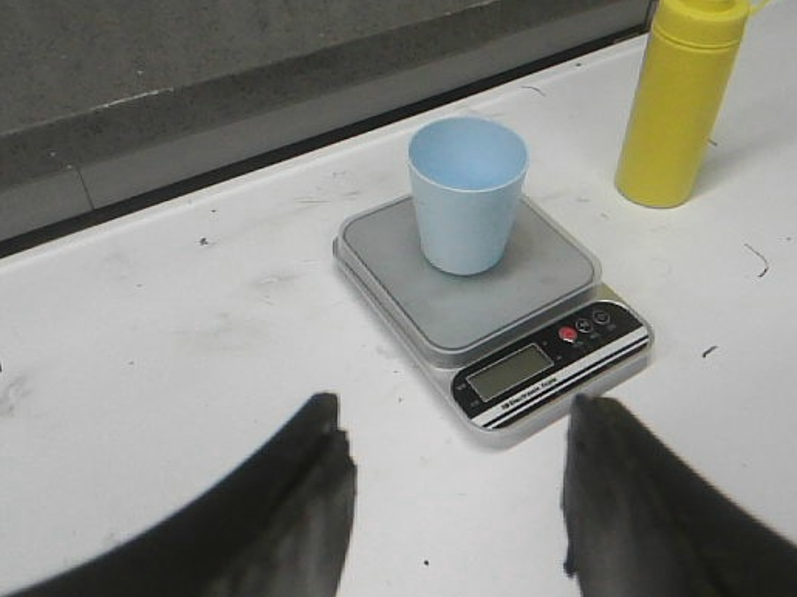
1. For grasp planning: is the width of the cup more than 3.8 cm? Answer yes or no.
Yes
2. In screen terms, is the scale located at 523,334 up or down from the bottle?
down
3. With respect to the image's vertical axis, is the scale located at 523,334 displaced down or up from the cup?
down
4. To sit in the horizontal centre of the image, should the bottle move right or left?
left
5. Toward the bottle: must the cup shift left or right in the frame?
right
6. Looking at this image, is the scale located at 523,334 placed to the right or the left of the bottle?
left
